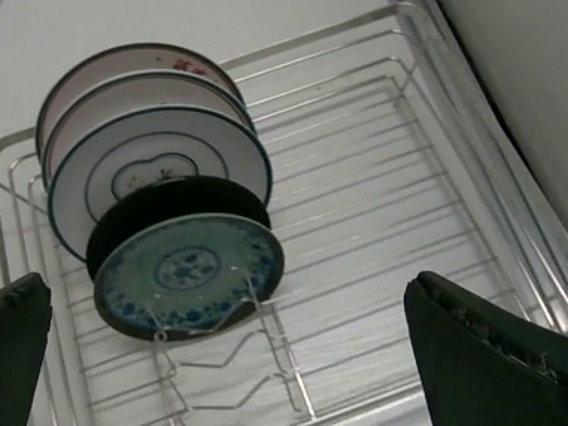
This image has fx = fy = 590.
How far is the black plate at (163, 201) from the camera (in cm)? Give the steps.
Real span ~ 12.7 cm
Opposite edges: (88, 241), (251, 193)
Apparent span = sqrt((251 - 88)**2 + (241 - 193)**2) = 170 px
Depth = focal length * real span / apparent span = 590 * 12.7 / 170 = 44.1 cm
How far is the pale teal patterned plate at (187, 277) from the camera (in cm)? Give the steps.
Real span ~ 14.5 cm
Opposite edges: (98, 306), (279, 246)
Apparent span = sqrt((279 - 98)**2 + (306 - 246)**2) = 191 px
Depth = focal length * real span / apparent span = 590 * 14.5 / 191 = 44.8 cm
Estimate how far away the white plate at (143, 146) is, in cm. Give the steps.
Real span ~ 16.5 cm
Opposite edges: (48, 203), (256, 140)
Apparent span = sqrt((256 - 48)**2 + (203 - 140)**2) = 217 px
Depth = focal length * real span / apparent span = 590 * 16.5 / 217 = 44.9 cm
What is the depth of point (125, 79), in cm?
42.8
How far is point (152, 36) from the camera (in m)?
0.661
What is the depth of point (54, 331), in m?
0.530
